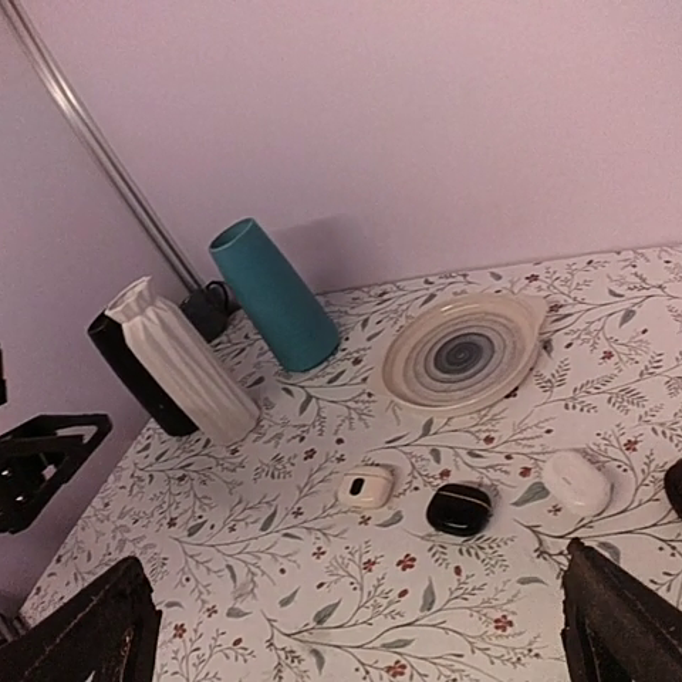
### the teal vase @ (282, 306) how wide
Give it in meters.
about 0.084 m

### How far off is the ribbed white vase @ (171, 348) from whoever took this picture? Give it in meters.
about 0.543 m

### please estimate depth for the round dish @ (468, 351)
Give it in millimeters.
about 537 mm

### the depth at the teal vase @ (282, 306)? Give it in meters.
about 0.618 m

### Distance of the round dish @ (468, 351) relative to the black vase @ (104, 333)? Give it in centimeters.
about 46.9 cm

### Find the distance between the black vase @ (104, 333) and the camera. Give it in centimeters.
about 59.7 cm

